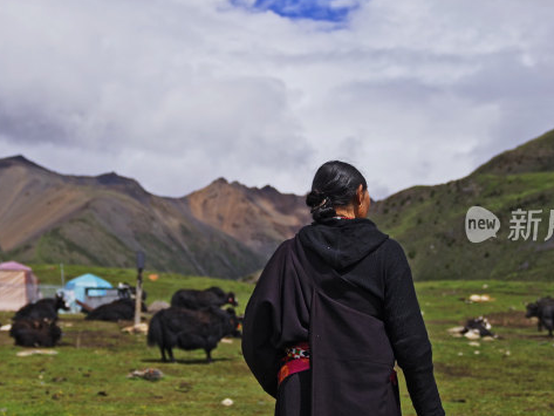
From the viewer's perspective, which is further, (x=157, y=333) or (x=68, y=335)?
(x=68, y=335)

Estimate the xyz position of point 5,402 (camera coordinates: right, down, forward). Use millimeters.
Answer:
(-5876, 4206, 16738)

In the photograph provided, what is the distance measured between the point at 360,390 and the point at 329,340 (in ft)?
1.26

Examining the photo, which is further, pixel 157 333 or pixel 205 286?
pixel 205 286

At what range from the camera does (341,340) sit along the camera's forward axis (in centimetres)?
520

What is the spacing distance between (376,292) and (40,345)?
28.7m

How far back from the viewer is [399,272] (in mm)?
5203

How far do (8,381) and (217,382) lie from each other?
5.59 m

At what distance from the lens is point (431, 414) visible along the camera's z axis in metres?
5.24

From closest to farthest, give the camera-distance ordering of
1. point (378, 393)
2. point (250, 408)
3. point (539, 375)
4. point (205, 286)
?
1. point (378, 393)
2. point (250, 408)
3. point (539, 375)
4. point (205, 286)

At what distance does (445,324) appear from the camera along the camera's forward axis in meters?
44.9

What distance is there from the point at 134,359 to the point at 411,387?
920 inches

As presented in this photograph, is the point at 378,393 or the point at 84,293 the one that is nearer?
the point at 378,393

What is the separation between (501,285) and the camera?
6954cm

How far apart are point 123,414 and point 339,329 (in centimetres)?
1173

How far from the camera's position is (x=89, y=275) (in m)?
58.5

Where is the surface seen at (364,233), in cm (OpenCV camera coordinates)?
(60, 18, 534)

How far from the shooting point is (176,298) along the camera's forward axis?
44830mm

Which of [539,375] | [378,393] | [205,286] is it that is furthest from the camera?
[205,286]

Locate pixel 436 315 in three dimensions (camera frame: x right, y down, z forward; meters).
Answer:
(10.01, 6.79, 49.50)

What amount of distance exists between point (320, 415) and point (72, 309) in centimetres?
5195

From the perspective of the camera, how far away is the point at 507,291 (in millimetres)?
64642

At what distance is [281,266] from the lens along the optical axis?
543 centimetres
